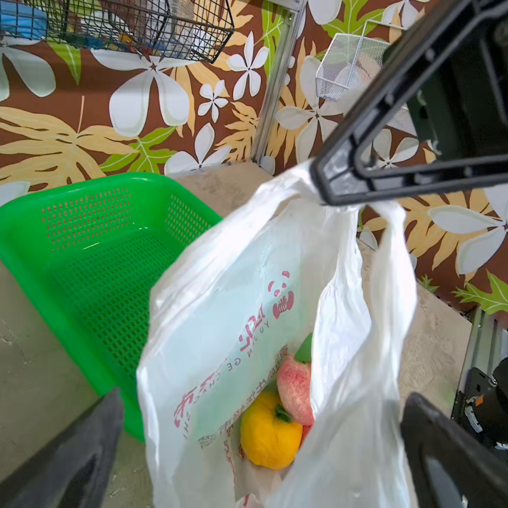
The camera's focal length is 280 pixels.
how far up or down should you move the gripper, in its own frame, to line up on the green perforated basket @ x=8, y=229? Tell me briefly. It's 5.0 centimeters down in the gripper's frame.
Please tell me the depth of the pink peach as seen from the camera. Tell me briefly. I'd estimate 29.2 centimeters.
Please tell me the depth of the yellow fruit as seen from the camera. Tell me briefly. I'd estimate 30.1 centimeters.
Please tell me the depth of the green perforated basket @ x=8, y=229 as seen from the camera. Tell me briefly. I'd estimate 35.2 centimeters.
